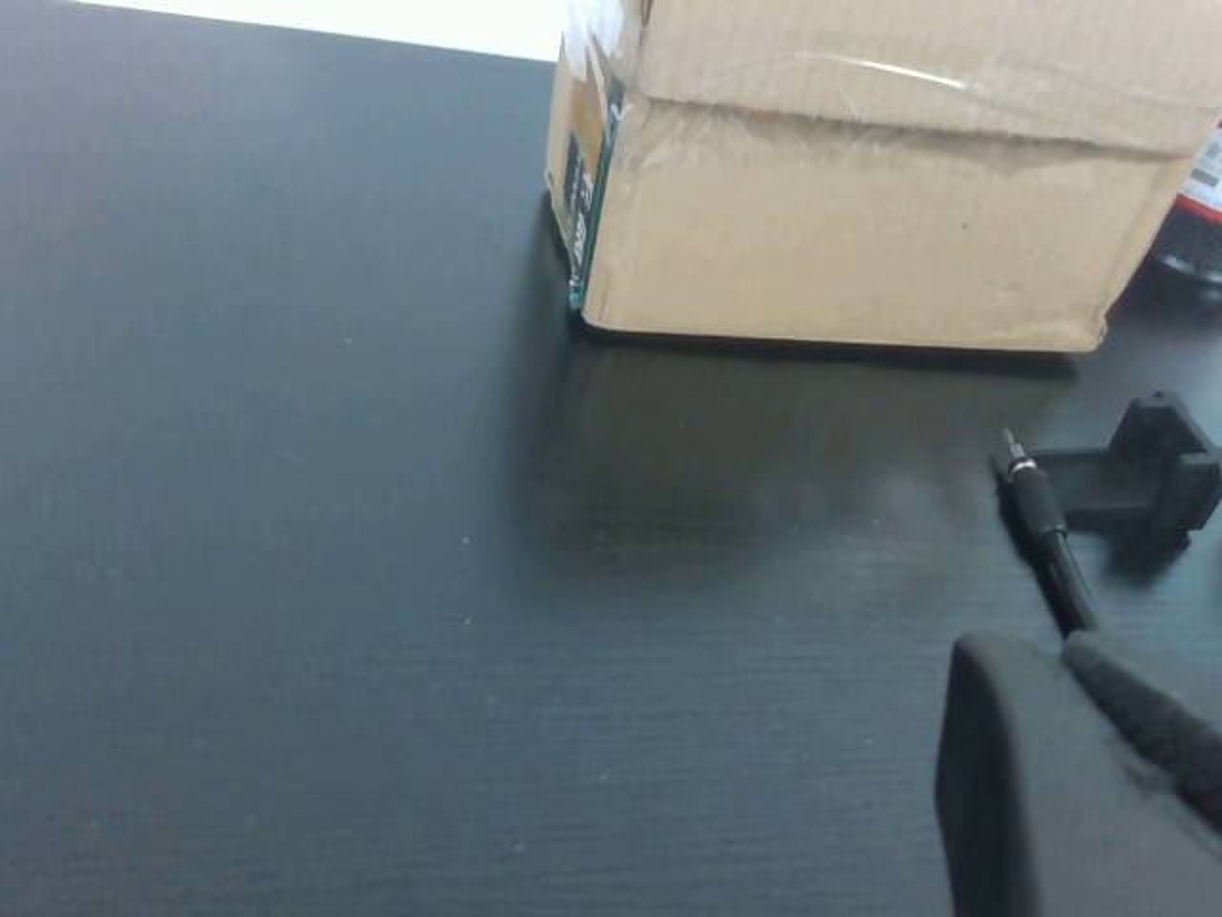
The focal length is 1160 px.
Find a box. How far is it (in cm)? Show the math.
Position in the image: (930, 172)
Edge pixels: (548, 175), (1182, 175)
Span in the image = 1182 − 548 = 634 px
Physical span ≈ 22.3 cm
Depth = focal length × physical span / span in the image = 1160 × 22.3 / 634 = 40.8 cm
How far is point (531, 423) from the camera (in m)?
0.361
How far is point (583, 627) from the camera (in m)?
0.299
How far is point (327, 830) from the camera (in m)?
0.244
